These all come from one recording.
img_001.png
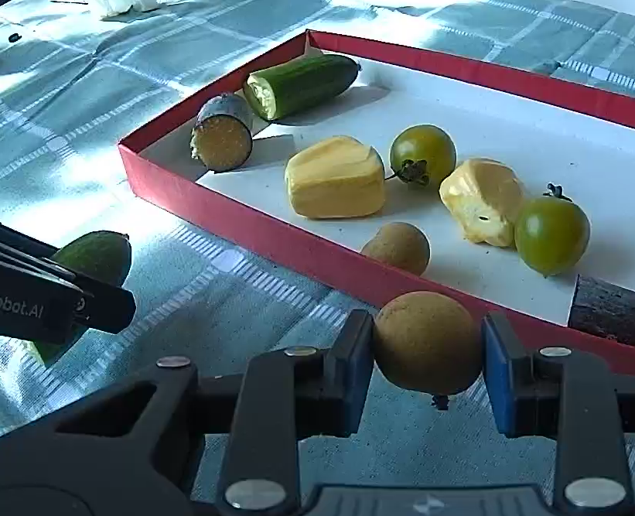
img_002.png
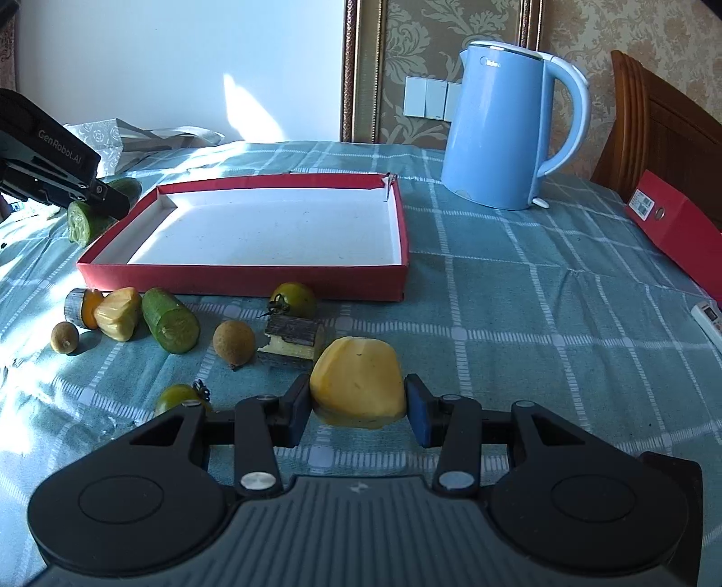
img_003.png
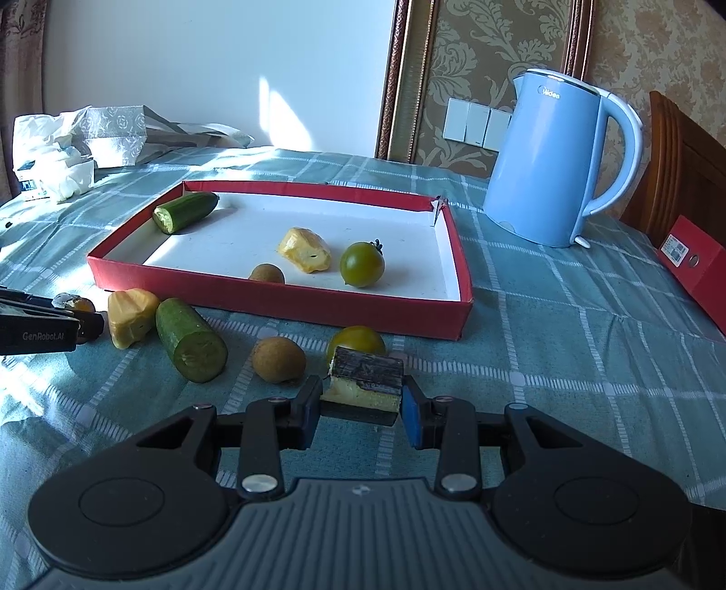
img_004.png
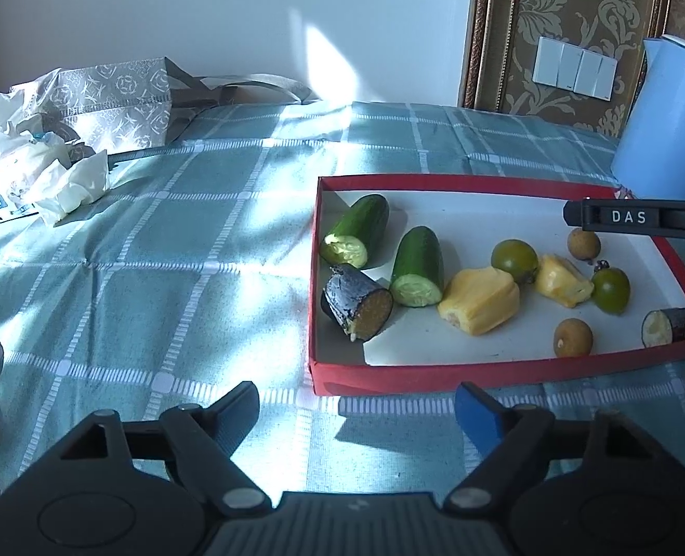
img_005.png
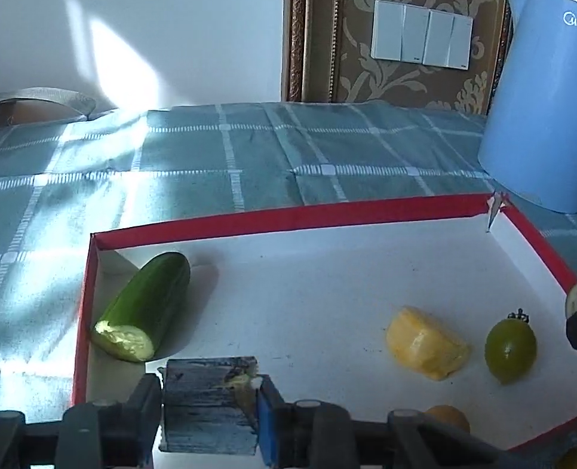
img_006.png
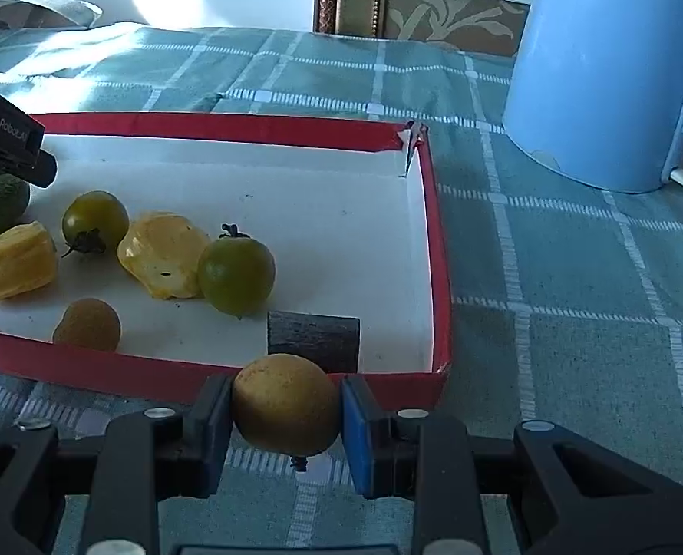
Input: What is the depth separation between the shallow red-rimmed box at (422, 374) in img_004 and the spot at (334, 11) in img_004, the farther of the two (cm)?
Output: roughly 40 centimetres
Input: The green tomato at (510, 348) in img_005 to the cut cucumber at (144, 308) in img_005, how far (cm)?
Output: roughly 20 centimetres
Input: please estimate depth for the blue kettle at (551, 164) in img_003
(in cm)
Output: roughly 36 centimetres
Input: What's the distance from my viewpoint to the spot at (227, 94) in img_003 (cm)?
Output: roughly 70 centimetres
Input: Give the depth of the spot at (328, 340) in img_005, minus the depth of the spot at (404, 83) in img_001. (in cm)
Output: -14 centimetres
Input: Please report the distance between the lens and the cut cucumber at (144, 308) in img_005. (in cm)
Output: roughly 22 centimetres
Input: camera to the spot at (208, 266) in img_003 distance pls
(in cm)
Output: roughly 28 centimetres
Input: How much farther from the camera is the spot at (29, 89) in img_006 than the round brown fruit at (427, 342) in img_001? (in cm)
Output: 31 centimetres
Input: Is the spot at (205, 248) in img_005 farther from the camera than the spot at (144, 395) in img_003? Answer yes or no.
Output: yes
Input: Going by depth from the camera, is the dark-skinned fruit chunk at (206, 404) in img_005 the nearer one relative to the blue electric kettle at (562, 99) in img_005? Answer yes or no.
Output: yes
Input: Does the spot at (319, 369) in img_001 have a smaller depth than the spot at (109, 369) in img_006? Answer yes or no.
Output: yes
